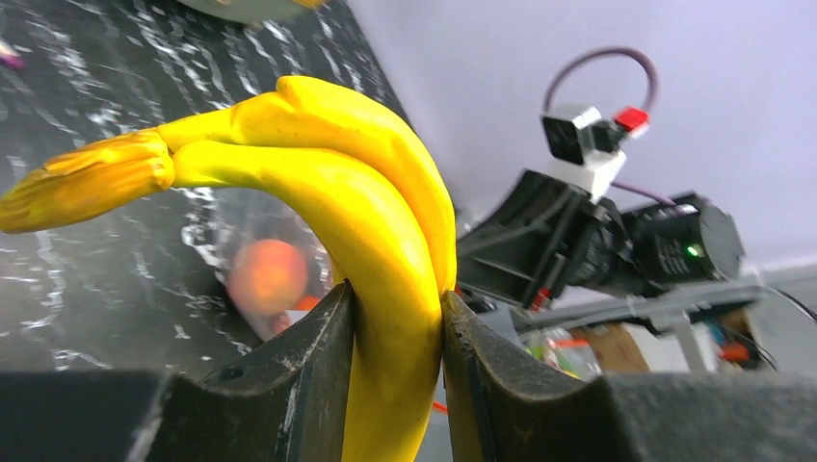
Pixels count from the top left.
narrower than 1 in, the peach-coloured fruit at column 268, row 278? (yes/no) No.
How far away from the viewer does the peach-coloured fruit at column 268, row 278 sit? About 15.7 in.
